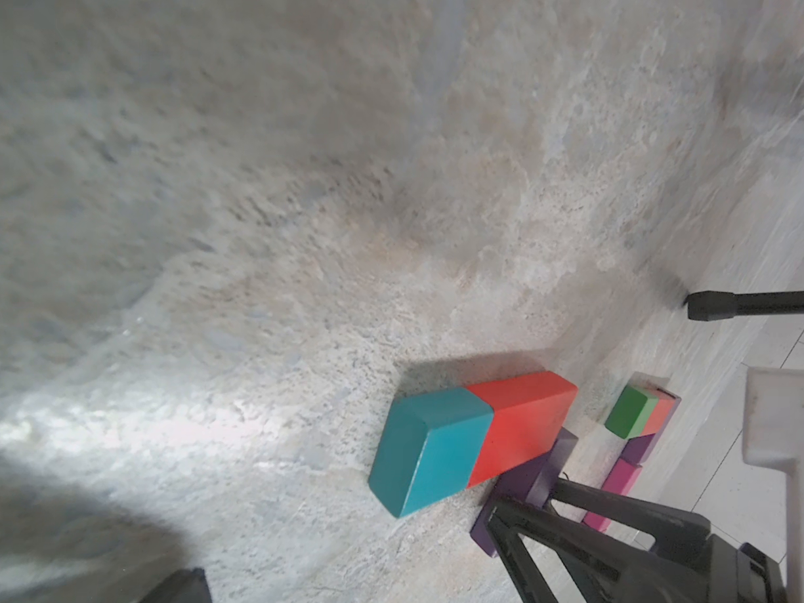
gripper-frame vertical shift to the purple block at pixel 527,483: 2.0 inches down
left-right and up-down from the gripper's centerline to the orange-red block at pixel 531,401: 1.5 inches right, then 0.1 inches up
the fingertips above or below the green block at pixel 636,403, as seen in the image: below
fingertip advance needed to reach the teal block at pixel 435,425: 1.2 inches
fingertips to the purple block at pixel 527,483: 4.2 inches
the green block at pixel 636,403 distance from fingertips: 8.8 inches
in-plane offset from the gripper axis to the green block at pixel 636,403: 5.4 inches right, then 2.7 inches down
